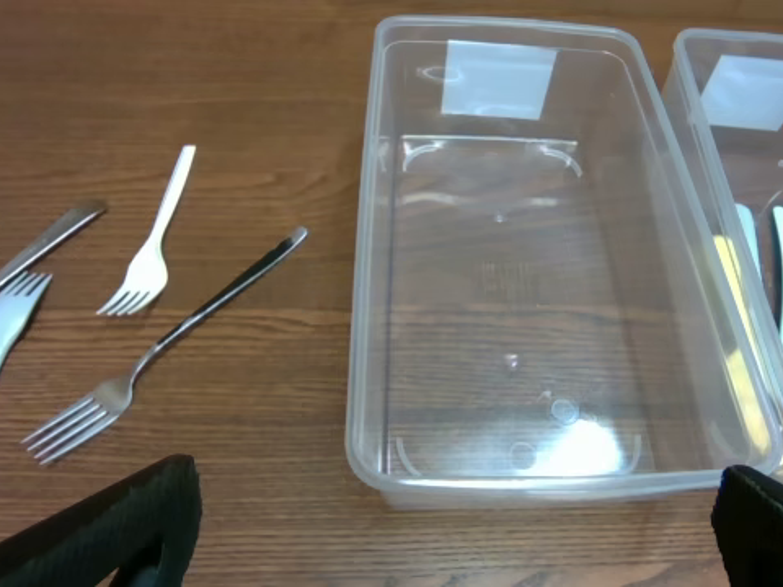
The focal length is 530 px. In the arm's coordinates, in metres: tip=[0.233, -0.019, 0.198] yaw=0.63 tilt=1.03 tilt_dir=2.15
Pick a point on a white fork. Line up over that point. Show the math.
White fork: pixel (144, 284)
Going straight down, the gripper lands at: (417, 578)
Gap right in the picture ≈ -0.187 m
Gap up in the picture ≈ 0.167 m
Picture right, in the arm's axes = (cos(yaw), sin(yaw)) = (cos(0.63), sin(0.63)) = (0.808, 0.589)
Picture up, in the arm's axes = (-sin(yaw), cos(yaw)) = (-0.589, 0.808)
Move = gap right × picture right + gap up × picture up = -0.187 × (0.808, 0.589) + 0.167 × (-0.589, 0.808) = (-0.249, 0.025) m
New position = tip + move = (0.233, -0.019) + (-0.249, 0.025) = (-0.016, 0.006) m
Length of the move = √((-0.249)² + 0.025²) = 0.250 m
Lined up before moving (within 0.02 m)? 0.250 ≥ 0.02, so no
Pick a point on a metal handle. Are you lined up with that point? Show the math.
Metal handle: pixel (84, 214)
Going straight down, the gripper lands at: (417, 578)
Gap right in the picture ≈ -0.247 m
Gap up in the picture ≈ 0.222 m
Picture right, in the arm's axes = (cos(yaw), sin(yaw)) = (cos(0.63), sin(0.63)) = (0.808, 0.589)
Picture up, in the arm's axes = (-sin(yaw), cos(yaw)) = (-0.589, 0.808)
Move = gap right × picture right + gap up × picture up = -0.247 × (0.808, 0.589) + 0.222 × (-0.589, 0.808) = (-0.330, 0.034) m
New position = tip + move = (0.233, -0.019) + (-0.330, 0.034) = (-0.097, 0.015) m
Length of the move = √((-0.330)² + 0.034²) = 0.332 m
Lined up (within 0.02 m)? 0.332 ≥ 0.02, so no
